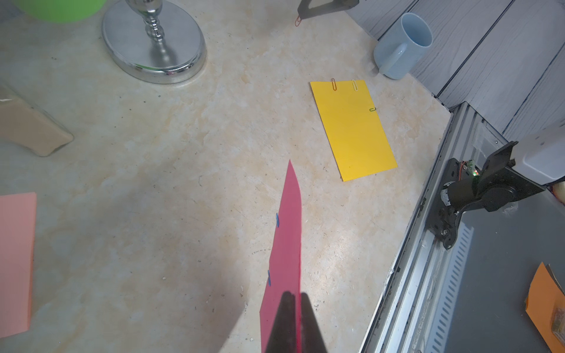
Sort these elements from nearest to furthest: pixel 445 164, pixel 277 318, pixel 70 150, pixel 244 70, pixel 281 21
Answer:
pixel 277 318, pixel 70 150, pixel 244 70, pixel 281 21, pixel 445 164

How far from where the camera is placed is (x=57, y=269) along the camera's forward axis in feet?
0.756

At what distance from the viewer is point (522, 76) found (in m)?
0.493

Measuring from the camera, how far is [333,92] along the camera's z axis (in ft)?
1.395

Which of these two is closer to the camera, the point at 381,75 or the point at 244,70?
the point at 244,70

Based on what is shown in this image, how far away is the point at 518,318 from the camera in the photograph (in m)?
0.423

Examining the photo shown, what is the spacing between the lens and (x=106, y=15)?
0.985 feet

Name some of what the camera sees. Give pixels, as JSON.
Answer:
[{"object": "red clip", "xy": [298, 21]}, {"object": "magenta sheet", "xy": [287, 231]}]

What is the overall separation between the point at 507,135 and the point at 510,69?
0.183 meters

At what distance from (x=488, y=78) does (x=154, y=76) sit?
0.786 metres

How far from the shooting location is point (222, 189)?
1.009ft

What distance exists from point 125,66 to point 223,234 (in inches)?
11.16

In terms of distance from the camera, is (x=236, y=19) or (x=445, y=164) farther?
(x=445, y=164)

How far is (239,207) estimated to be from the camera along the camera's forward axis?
308mm

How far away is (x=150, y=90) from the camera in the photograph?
1.028 feet

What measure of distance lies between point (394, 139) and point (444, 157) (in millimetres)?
141

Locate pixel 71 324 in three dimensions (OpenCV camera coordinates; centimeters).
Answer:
(-24.7, 14.4, 22.2)

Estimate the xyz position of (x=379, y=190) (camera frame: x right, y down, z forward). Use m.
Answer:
(0.182, 0.007, 0.399)
